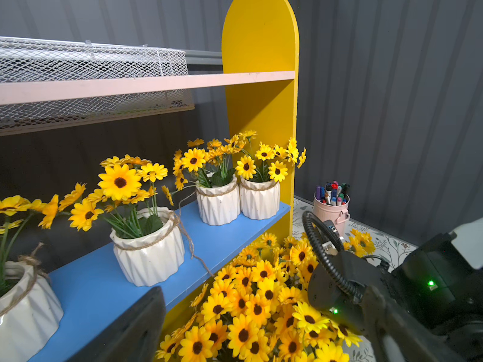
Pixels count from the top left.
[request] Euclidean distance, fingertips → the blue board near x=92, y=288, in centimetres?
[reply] 34 cm.
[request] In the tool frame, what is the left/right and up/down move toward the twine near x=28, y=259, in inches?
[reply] Left by 11 in, down by 4 in.
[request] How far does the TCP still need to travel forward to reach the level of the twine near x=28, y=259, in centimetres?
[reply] 11 cm.
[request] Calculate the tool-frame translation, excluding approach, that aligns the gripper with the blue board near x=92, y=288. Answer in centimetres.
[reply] Left by 25 cm, down by 18 cm.
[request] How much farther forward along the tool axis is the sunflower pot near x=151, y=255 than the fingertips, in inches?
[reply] 6 in.
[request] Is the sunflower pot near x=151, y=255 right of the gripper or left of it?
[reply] Left.
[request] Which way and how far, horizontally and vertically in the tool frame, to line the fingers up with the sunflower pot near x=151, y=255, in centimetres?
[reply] Left by 16 cm, down by 13 cm.
